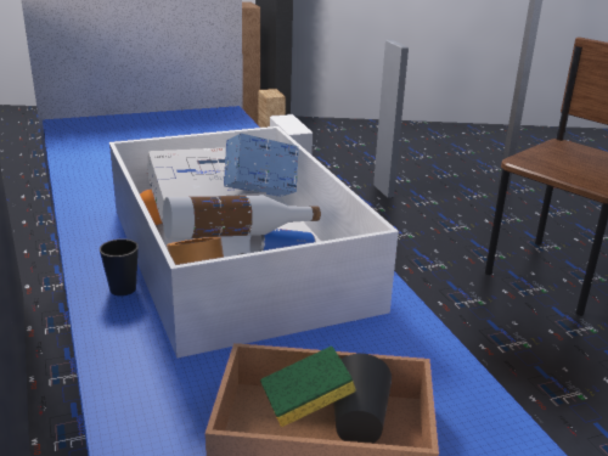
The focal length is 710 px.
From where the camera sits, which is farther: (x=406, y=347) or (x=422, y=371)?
(x=406, y=347)

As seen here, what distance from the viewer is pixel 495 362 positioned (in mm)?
2226

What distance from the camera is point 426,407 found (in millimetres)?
1001

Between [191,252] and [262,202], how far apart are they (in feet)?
0.527

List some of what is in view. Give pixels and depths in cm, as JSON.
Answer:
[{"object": "cup", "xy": [120, 265], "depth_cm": 130.9}, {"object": "sponge", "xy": [308, 386], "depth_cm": 97.7}, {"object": "box", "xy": [260, 165], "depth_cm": 150.1}]

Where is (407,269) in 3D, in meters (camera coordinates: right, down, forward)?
(0.403, 0.160, 2.749)

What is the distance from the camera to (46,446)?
1852mm

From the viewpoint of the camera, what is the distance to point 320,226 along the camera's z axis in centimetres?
155.7

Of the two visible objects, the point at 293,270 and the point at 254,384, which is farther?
the point at 293,270

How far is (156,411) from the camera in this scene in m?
1.061

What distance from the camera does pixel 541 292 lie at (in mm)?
2622

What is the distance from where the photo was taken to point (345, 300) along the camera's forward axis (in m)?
1.267

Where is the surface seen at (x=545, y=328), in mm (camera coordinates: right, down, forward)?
(824, 345, 2406)

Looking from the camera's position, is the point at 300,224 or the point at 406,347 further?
the point at 300,224

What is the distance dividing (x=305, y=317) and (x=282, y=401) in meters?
0.294

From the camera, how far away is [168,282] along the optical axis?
1.147m

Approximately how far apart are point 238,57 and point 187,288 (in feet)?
4.651

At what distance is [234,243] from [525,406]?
1.056m
